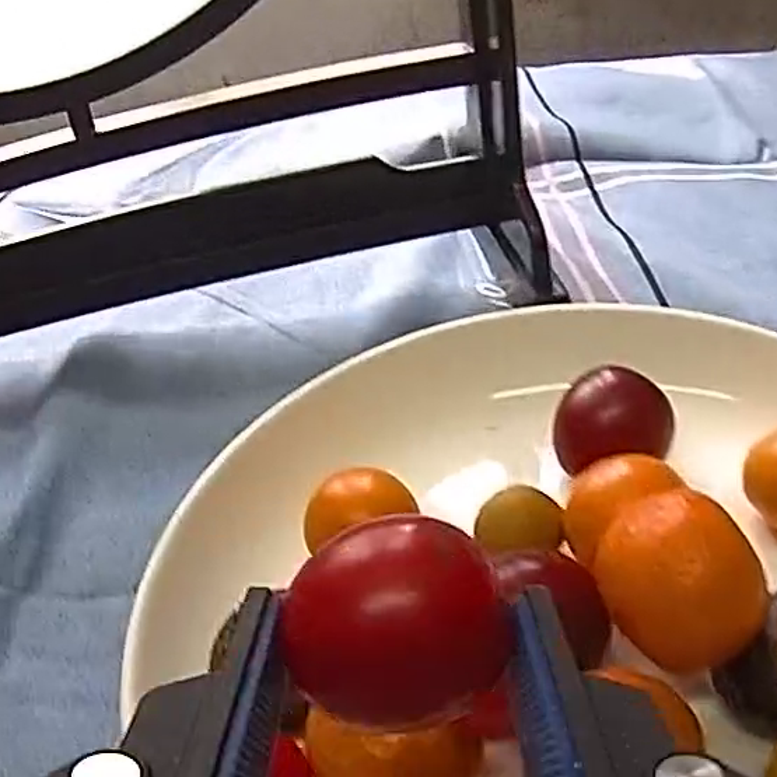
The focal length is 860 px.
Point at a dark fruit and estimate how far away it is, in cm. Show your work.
Pixel: (612, 408)
Edges: (553, 427), (669, 404)
Apparent size = sqrt((669 - 553)^2 + (427 - 404)^2) = 118 px
Physical size ≈ 3.8 cm
Distance from the camera = focal length * physical size / apparent size = 860 * 3.8 / 118 = 27.7 cm
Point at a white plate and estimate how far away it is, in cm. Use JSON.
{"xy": [448, 408], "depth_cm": 29.9}
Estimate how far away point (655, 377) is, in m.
0.296
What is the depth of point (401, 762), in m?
0.183
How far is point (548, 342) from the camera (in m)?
0.305
